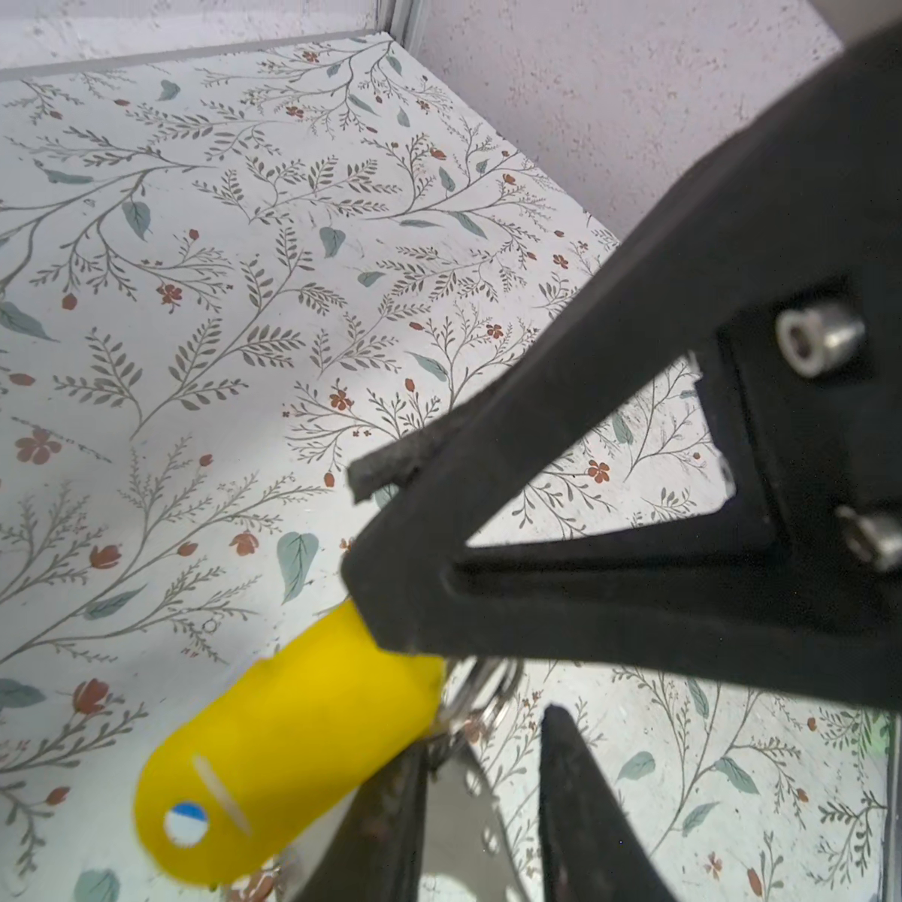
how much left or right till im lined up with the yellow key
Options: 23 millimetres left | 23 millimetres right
23 millimetres left
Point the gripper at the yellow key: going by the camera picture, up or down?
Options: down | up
up
